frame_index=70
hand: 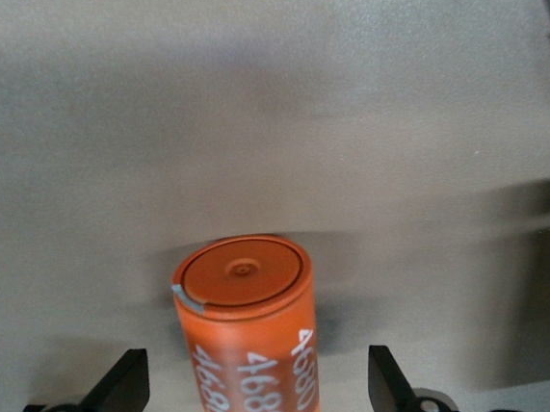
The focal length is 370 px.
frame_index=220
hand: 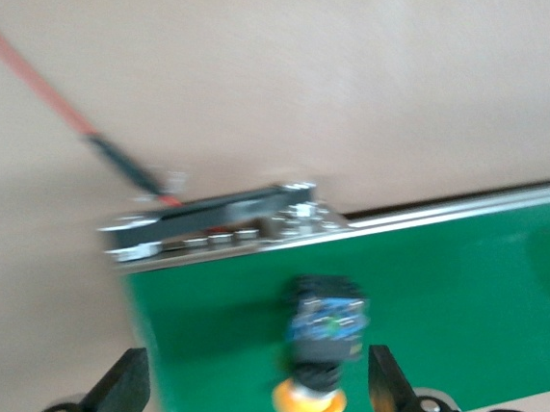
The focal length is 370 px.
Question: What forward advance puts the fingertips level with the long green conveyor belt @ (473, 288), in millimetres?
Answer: 77 millimeters

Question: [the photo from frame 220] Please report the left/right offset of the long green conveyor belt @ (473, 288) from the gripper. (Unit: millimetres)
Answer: 132 millimeters right

